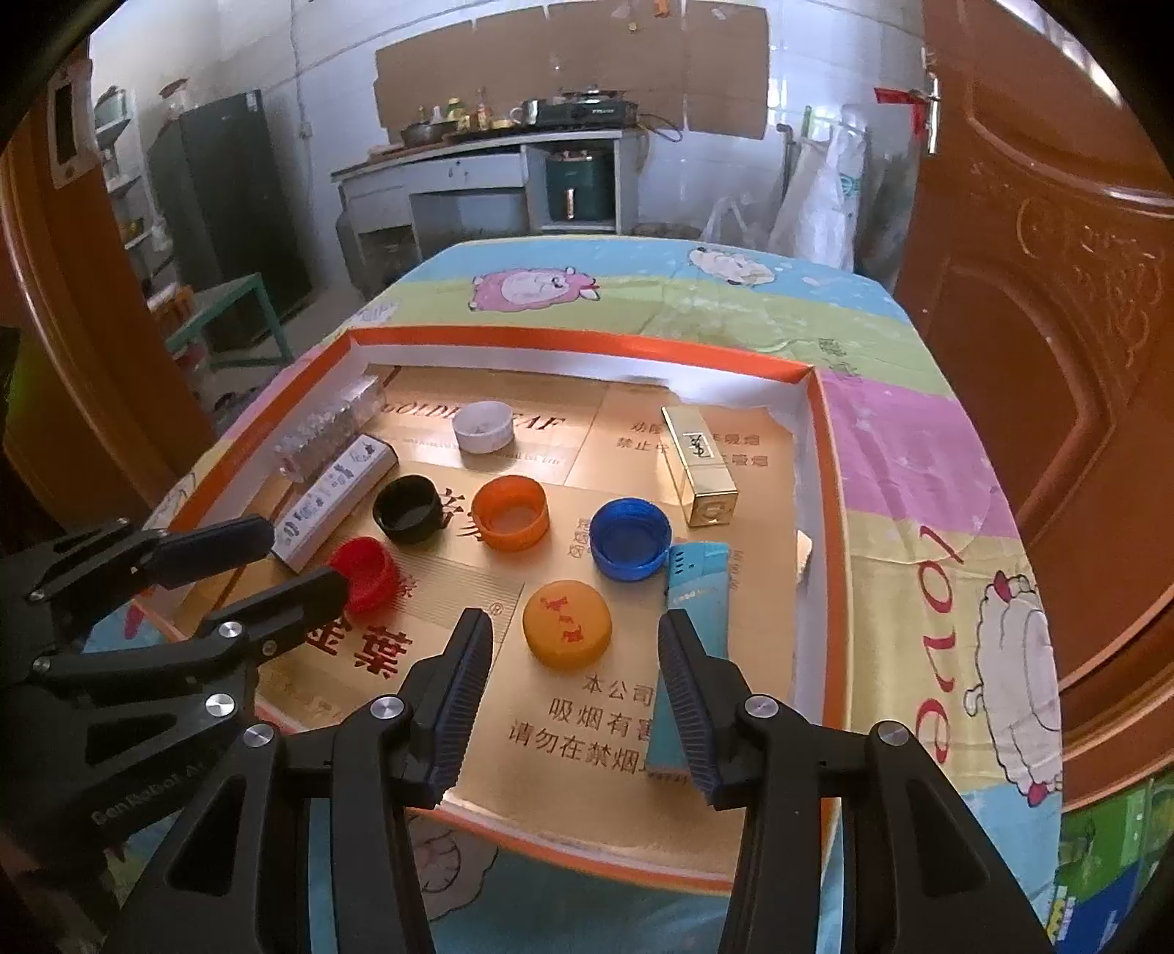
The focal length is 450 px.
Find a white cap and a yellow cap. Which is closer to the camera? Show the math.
White cap: at (483, 426), depth ≈ 21.4 cm
Yellow cap: at (567, 624), depth ≈ 14.4 cm
Depths: 14.4 < 21.4
Closer to the camera: yellow cap
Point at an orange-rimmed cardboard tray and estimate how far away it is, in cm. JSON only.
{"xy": [828, 470], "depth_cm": 16.5}
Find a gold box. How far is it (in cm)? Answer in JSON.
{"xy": [699, 467], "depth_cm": 17.5}
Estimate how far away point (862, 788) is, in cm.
5.8
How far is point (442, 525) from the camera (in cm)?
18.9
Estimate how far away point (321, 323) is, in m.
1.963
